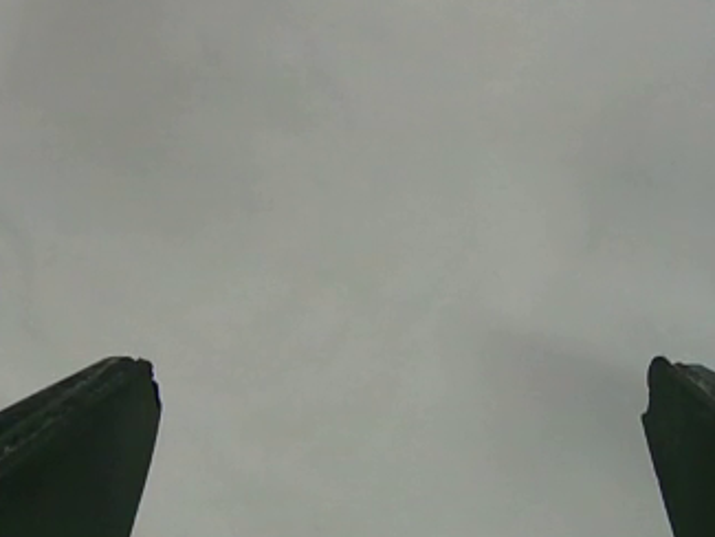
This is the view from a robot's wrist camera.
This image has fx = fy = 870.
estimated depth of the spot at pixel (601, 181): 0.240 m.
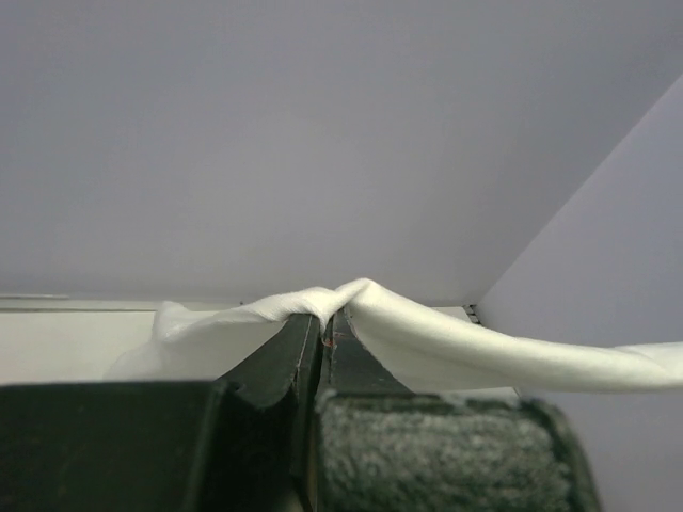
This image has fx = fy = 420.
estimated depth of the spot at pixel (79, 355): 0.673 m.
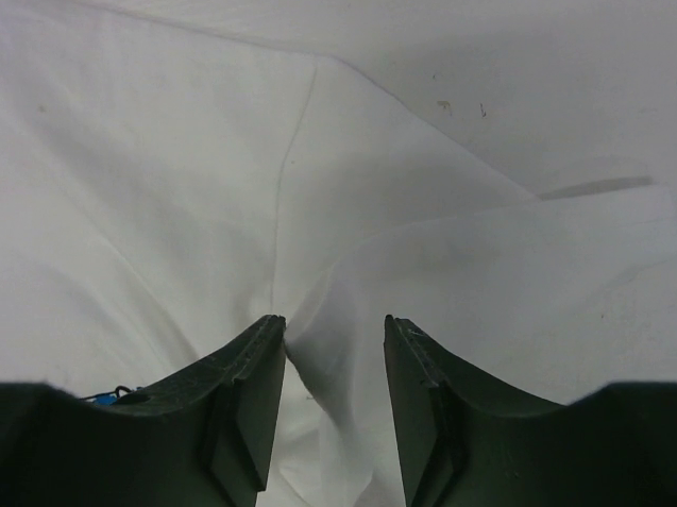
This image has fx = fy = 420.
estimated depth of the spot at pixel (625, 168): 0.180 m.
